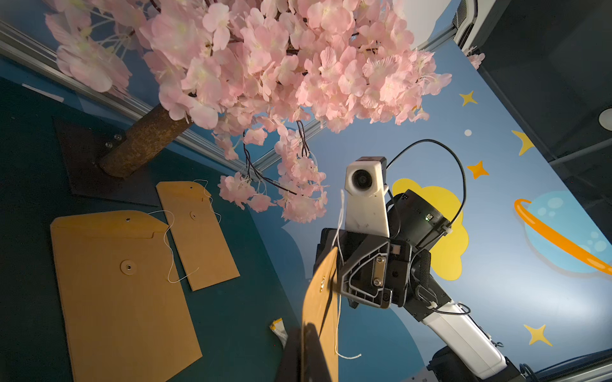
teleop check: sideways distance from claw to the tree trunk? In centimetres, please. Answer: Left: 24.4 cm
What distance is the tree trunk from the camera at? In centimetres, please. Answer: About 34.9 cm
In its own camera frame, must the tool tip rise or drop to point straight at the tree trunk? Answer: Up
